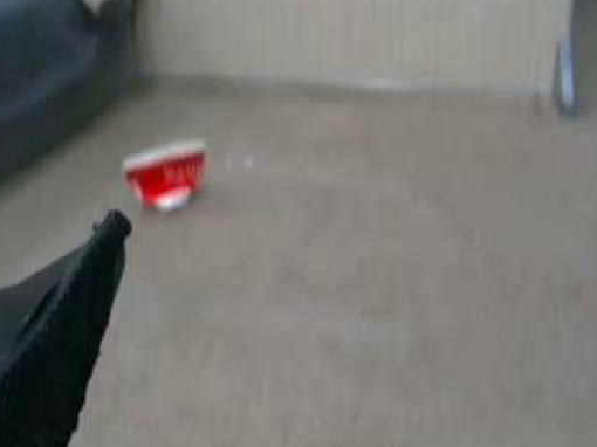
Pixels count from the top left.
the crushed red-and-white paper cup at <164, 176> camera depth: 107.9 cm.
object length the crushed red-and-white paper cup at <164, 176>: 13.4 cm.
